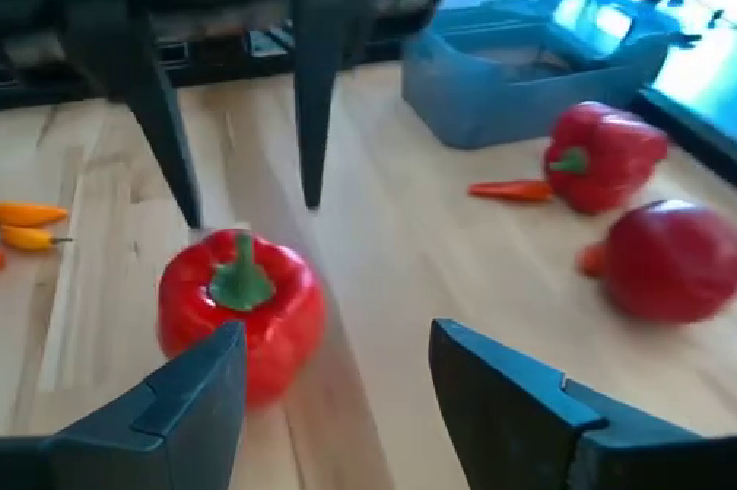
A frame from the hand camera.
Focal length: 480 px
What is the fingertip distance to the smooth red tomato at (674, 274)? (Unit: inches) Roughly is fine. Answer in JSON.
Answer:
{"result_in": 9}
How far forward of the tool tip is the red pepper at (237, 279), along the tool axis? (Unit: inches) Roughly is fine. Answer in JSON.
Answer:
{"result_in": 4}
